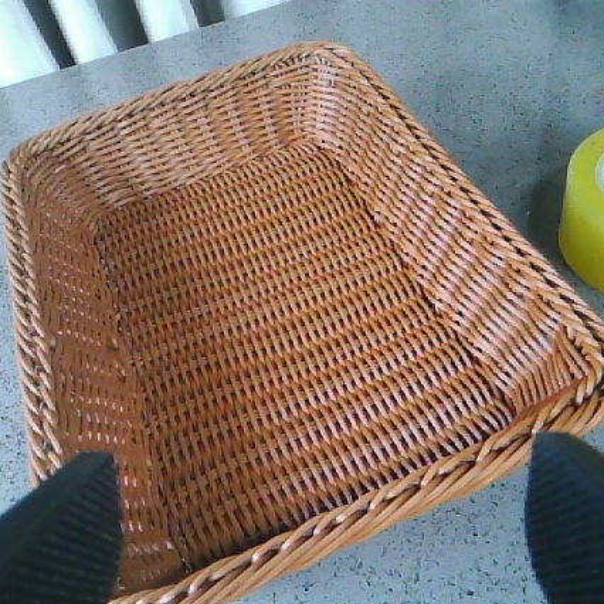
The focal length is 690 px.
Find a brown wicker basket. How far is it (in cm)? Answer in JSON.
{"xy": [278, 308], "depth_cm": 39.6}
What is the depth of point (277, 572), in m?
0.245
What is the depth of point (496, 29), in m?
0.585
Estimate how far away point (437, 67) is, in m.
0.561
